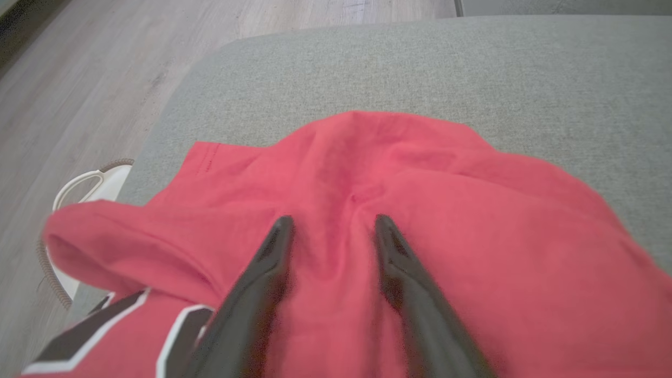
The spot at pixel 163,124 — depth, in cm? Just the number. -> 24.9
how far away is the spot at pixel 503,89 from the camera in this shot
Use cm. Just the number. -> 19.3
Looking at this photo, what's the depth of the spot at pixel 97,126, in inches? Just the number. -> 32.0
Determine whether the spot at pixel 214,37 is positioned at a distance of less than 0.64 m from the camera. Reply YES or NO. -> NO
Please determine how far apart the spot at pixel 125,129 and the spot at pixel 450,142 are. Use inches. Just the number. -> 37.9
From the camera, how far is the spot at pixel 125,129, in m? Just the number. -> 0.787
